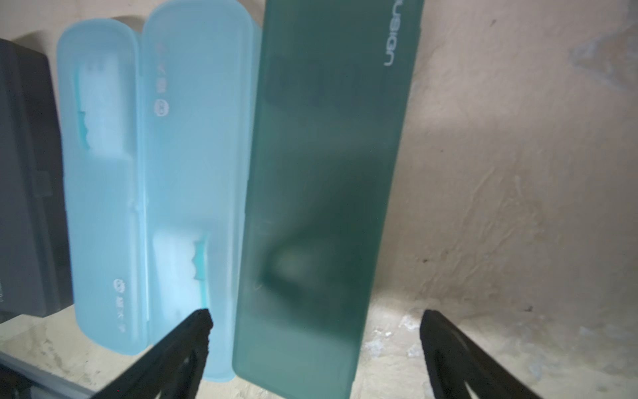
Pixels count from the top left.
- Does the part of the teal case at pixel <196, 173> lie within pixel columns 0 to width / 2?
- Yes.
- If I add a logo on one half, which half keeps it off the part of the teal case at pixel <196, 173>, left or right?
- Right.
